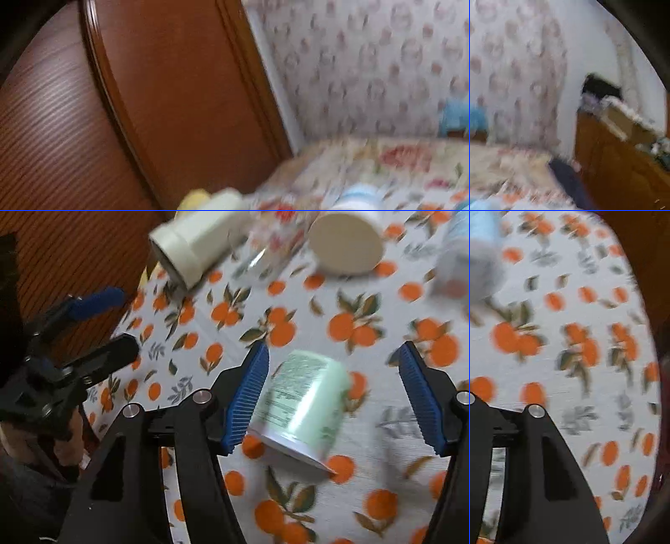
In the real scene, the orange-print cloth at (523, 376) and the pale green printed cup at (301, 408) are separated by 15.7 cm, point to point.
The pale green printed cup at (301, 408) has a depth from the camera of 12.6 cm.
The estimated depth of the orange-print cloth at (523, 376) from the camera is 14.2 cm.
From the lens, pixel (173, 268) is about 31.9 cm away.
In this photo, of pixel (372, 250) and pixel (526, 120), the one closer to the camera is pixel (372, 250).
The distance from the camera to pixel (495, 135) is 143.7 cm.
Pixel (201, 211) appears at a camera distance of 29.3 cm.
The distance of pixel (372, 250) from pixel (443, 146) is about 118.6 cm.
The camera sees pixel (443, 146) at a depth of 108.1 cm.
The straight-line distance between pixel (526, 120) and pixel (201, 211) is 214.7 cm.
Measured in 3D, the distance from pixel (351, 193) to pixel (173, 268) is 26.6 cm.
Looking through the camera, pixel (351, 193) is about 25.6 cm away.
